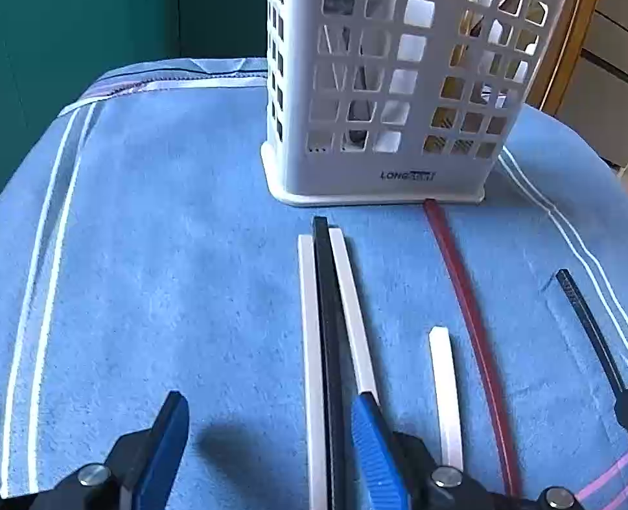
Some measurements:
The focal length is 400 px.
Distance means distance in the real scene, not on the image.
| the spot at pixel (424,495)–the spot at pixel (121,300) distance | 139 mm |
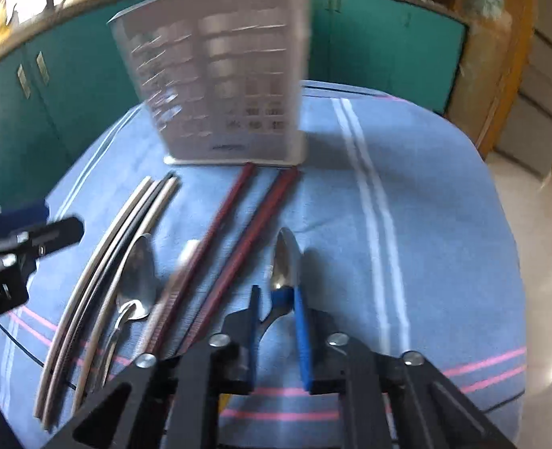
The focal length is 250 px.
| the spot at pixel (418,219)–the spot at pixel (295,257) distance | 115 mm |
